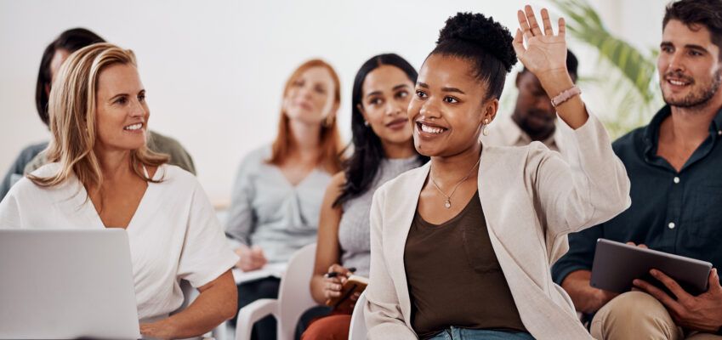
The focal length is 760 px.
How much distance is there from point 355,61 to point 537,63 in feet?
11.2

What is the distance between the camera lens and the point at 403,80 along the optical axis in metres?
2.88

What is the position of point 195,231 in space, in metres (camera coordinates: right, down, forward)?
(-0.50, 0.19, 2.29)

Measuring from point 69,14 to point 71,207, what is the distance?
2.27 m

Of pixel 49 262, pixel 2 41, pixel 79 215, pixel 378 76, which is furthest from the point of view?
pixel 2 41

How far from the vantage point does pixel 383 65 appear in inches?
114

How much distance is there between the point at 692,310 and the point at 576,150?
76 cm

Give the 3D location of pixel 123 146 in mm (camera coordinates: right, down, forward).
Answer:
(-720, -71, 2297)

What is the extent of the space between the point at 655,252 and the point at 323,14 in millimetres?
3353

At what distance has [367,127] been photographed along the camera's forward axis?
2.95 m

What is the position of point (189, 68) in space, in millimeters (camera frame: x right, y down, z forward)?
(-1039, -615, 4578)

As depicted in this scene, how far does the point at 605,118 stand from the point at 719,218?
268 centimetres

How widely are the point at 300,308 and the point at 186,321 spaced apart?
0.77 m

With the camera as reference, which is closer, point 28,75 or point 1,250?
point 1,250

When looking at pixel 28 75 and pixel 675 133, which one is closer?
pixel 675 133

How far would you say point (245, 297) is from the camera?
10.8 feet

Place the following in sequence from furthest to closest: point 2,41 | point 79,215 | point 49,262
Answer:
point 2,41 → point 79,215 → point 49,262

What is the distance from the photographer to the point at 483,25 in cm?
200

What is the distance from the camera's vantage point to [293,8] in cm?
493

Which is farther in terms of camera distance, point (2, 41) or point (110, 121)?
point (2, 41)

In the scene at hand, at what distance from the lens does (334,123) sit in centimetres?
398

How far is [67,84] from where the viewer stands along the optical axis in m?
2.26

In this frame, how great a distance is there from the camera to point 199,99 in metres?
4.64
